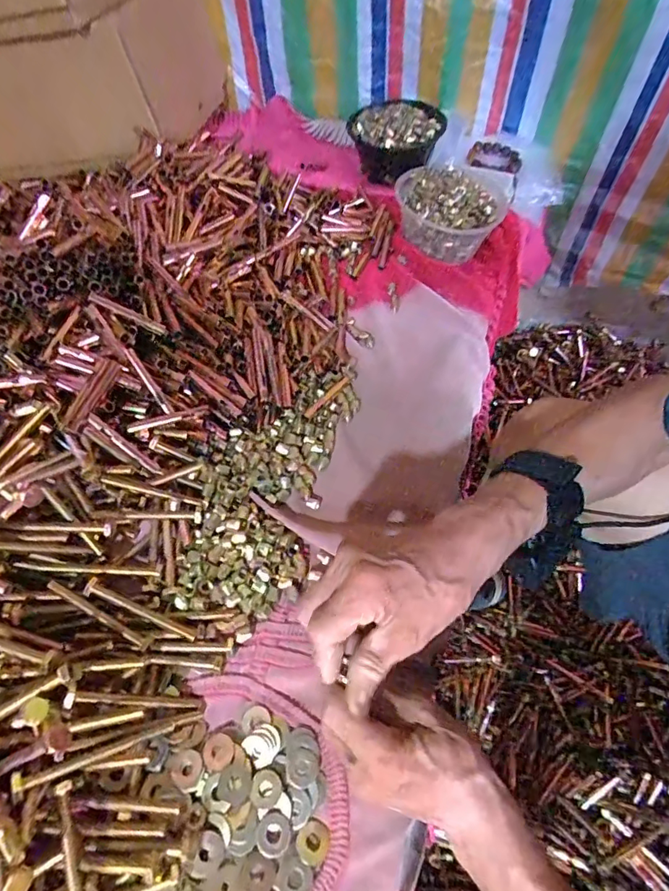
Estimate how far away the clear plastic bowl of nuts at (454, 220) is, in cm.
74.5
